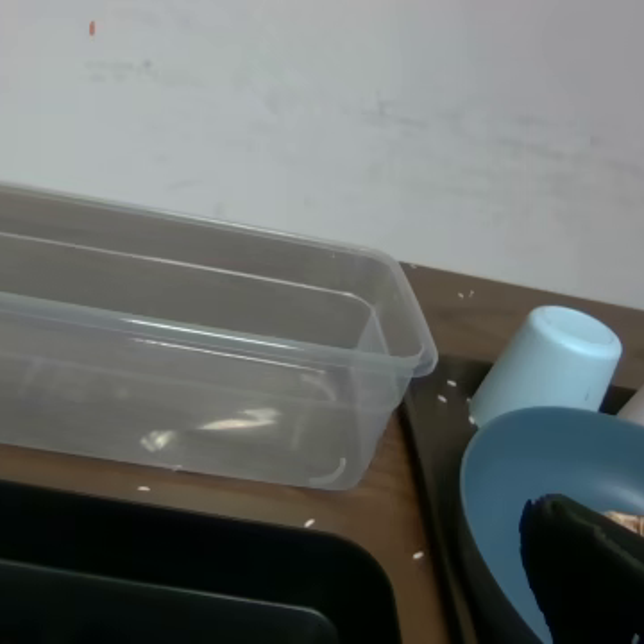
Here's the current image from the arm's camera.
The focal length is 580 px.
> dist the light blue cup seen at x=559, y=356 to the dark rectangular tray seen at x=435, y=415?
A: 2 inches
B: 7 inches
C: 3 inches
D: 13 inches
C
